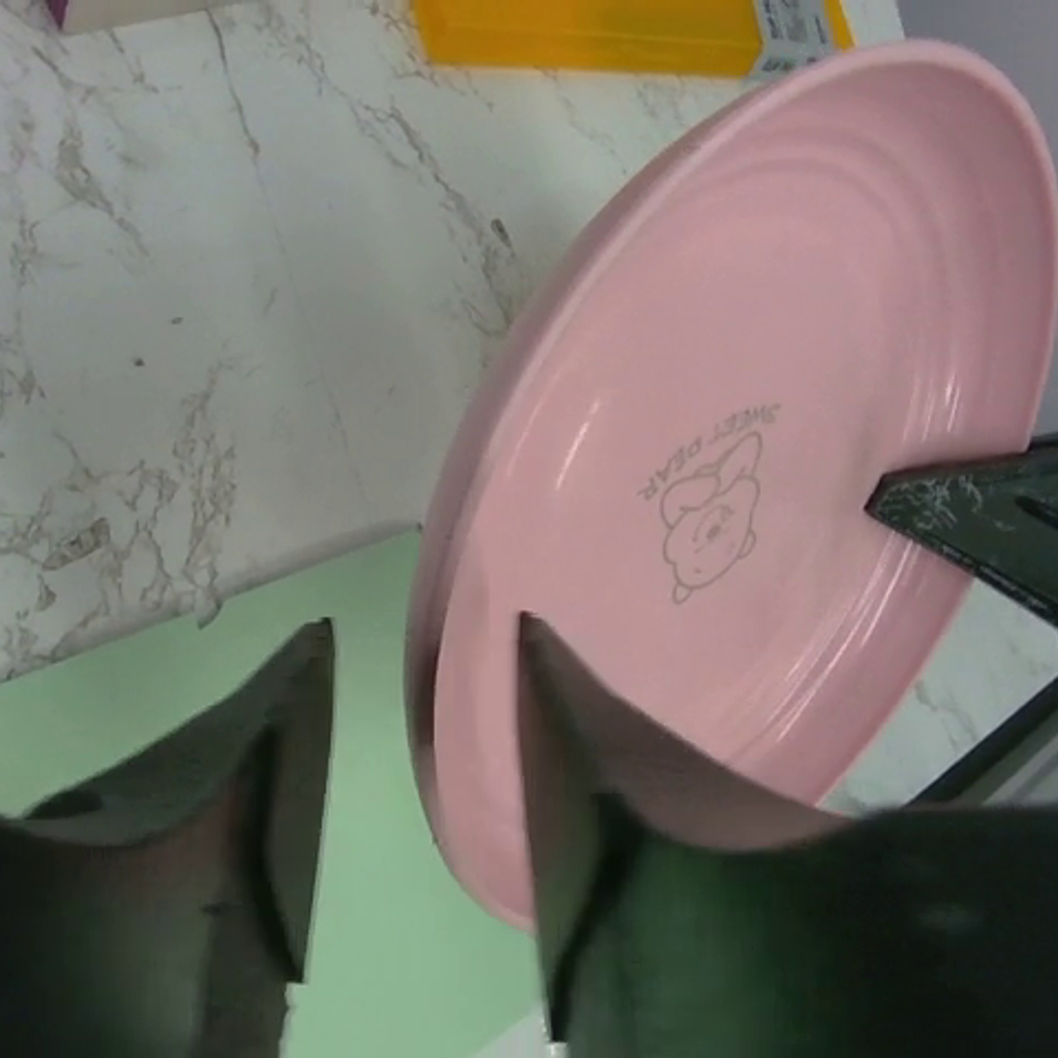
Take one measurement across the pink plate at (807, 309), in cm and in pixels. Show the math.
True span ≈ 18.1 cm
Opposite edges: (491, 910), (966, 54)
Span in pixels = √((966 - 491)² + (910 - 54)²) = 979 px
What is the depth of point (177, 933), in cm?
6.1
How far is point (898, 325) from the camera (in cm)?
21.5
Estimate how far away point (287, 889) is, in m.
0.102
